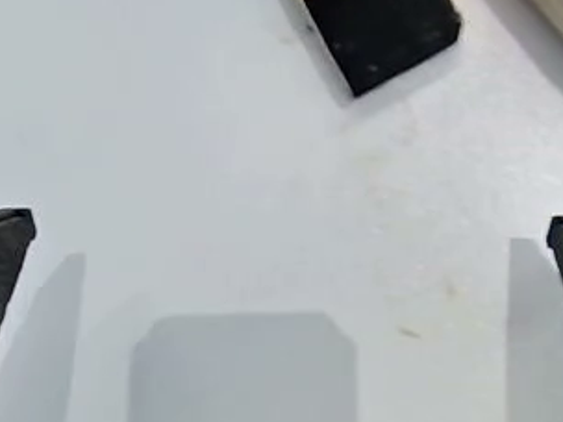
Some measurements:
Along the viewing direction, how far away is the spot at pixel (62, 76)? Answer in centimeters. Format: JSON
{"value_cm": 13.9}
distance camera the spot at pixel (410, 365)
Answer in centimeters. Format: JSON
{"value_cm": 11.3}
Guess how far the spot at pixel (34, 384) is from the lens. Answer in centimeters. Format: JSON
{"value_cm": 12.6}
How far from the camera would you say the spot at pixel (284, 415) is? Answer in centimeters. Format: JSON
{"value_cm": 11.5}
How far off is the spot at pixel (34, 384) from the spot at pixel (62, 76)? Answer in centimeters. Format: JSON
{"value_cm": 7.3}
